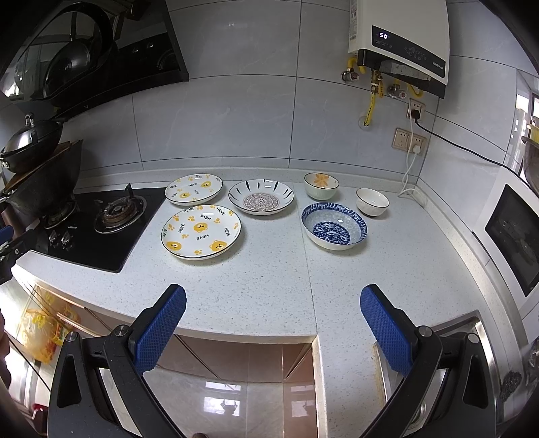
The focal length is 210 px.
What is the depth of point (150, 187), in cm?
68.2
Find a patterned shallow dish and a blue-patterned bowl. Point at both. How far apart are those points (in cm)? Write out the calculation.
Patterned shallow dish: pixel (261, 200), depth ~ 63.7 cm
Blue-patterned bowl: pixel (334, 230), depth ~ 52.9 cm
Offset in the image plane ~ 21.7 cm
Depth offset = 63.7 - 52.9 = 10.8 cm
Total distance = sqrt(offset in the image plane**2 + depth offset**2) = sqrt(21.7**2 + 10.8**2) = 24.2 cm
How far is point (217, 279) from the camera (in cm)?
40.1
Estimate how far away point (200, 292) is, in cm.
37.2
